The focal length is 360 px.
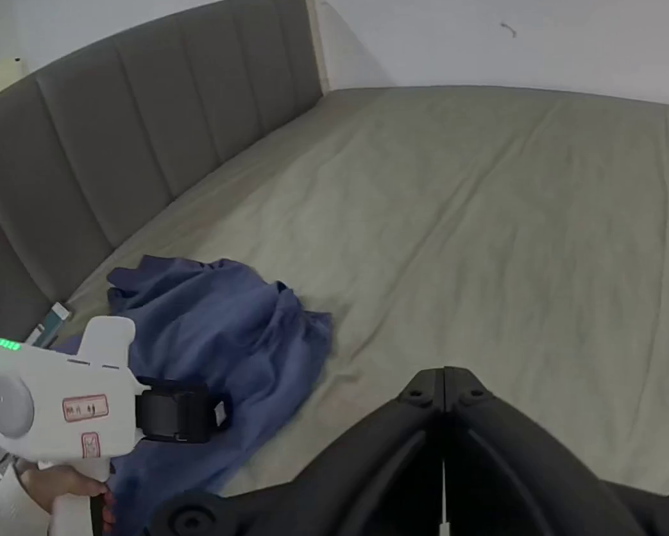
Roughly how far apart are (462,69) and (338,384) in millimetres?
910

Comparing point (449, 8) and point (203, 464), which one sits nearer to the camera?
point (203, 464)

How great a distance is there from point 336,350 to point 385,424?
27.3cm

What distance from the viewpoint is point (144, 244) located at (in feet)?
2.004

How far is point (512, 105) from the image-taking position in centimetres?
70.2

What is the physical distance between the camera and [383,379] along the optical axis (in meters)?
0.315

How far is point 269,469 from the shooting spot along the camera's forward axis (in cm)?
28.1

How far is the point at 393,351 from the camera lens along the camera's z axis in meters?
0.334

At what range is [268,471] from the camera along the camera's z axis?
0.281 m

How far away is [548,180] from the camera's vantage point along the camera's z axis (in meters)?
0.460

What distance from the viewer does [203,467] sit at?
0.952 ft

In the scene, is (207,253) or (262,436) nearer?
(262,436)

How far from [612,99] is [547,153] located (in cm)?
40.8

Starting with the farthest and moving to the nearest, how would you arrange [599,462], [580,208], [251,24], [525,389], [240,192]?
[251,24] → [240,192] → [580,208] → [525,389] → [599,462]

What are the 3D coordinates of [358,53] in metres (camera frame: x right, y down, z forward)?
(0.041, -0.645, 0.986)

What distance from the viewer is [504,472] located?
0.204ft

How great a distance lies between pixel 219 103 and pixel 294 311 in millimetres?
604

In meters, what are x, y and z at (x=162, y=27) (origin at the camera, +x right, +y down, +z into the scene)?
(-0.381, -0.448, 0.589)

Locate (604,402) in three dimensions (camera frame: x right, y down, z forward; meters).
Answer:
(0.208, 0.120, 0.228)

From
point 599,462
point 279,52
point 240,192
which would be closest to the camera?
point 599,462

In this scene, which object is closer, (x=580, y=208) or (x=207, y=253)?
(x=580, y=208)

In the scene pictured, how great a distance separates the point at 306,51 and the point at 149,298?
835mm

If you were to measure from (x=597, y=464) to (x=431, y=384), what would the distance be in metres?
0.221
